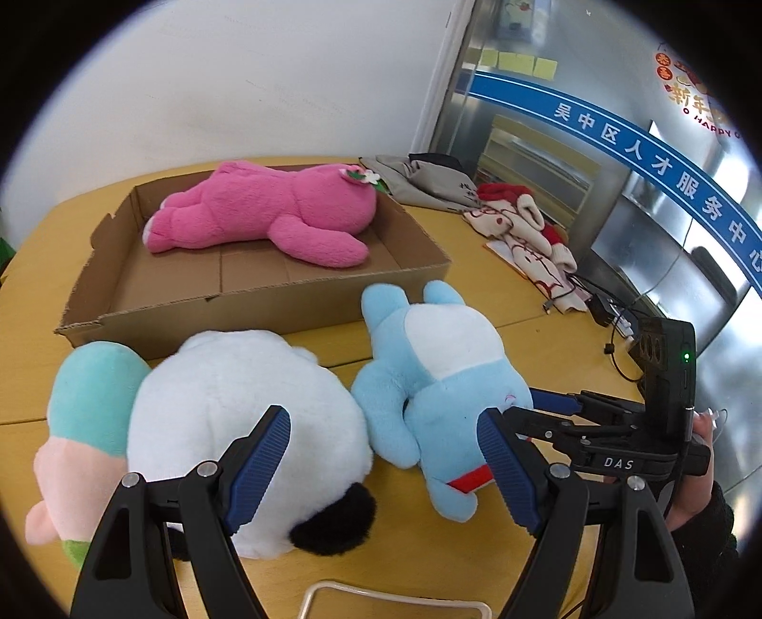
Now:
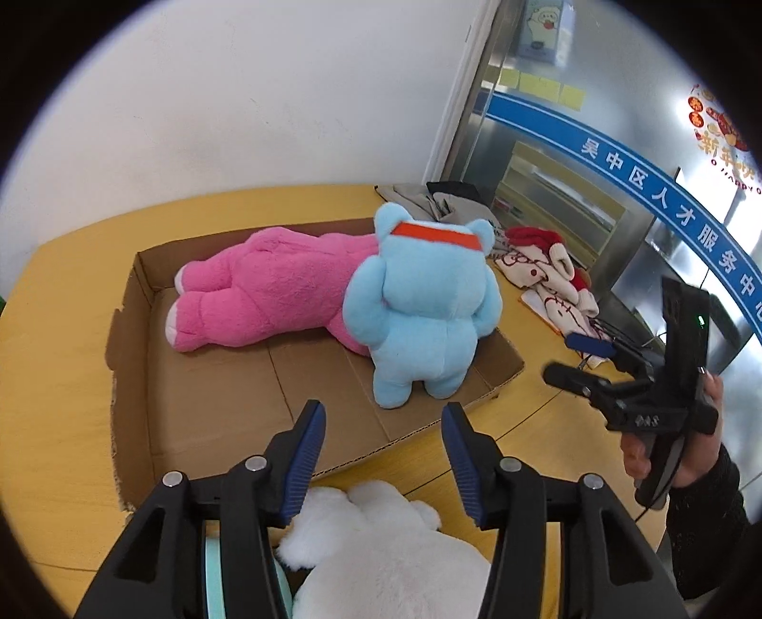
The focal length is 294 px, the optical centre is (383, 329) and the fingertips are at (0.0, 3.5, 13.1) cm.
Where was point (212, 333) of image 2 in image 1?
[176, 234]
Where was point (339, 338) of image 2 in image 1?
[276, 241]
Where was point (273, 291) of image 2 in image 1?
[223, 199]
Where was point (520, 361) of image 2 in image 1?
[446, 258]
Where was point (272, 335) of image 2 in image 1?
[224, 241]
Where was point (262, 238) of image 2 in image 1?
[225, 165]
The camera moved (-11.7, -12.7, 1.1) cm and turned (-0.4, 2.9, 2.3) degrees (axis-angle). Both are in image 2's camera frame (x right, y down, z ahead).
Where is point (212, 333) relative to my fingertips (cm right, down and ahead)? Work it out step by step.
Same point in image 1: (176, 234)
Lens distortion: too large to triangulate
Depth ~ 29.6 cm
Right of the camera ~ -19.7 cm
Down from the camera ~ 0.4 cm
Offset = (right, down, depth) - fingertips = (-19.7, 0.4, 29.6) - (0.0, 3.5, 13.1) = (-19.7, -3.1, 16.5) cm
Would closing now pinch that exact spot? no
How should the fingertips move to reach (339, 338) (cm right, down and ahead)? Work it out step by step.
Same point in image 1: (276, 241)
Lens distortion: too large to triangulate
Depth ~ 35.0 cm
Right of the camera = (x - centre x) * depth / focal length = (339 - 383) * 35.0 / 294 = -5.2 cm
Down from the camera = (y - centre y) * depth / focal length = (338 - 329) * 35.0 / 294 = 1.1 cm
Offset = (right, down, depth) - fingertips = (-5.2, 1.1, 35.0) - (0.0, 3.5, 13.1) = (-5.2, -2.4, 21.9) cm
Would closing now pinch that exact spot? no
